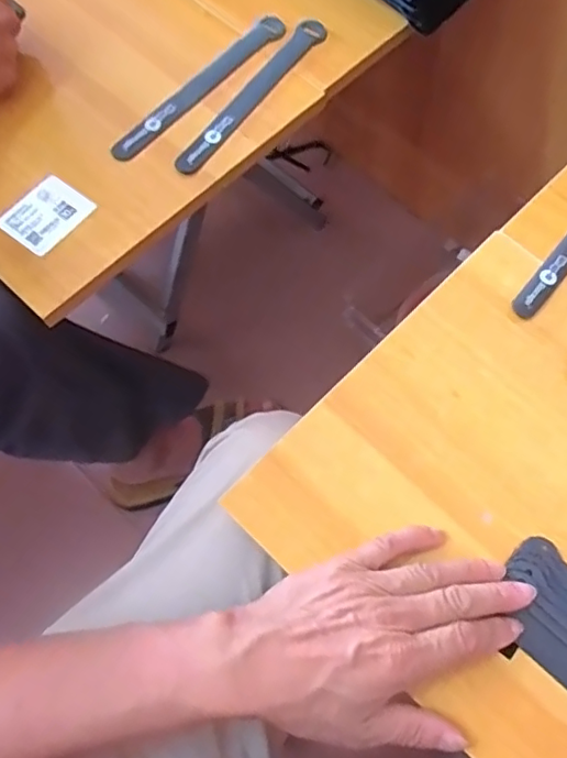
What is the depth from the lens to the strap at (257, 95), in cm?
52.7
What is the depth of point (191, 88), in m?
0.523
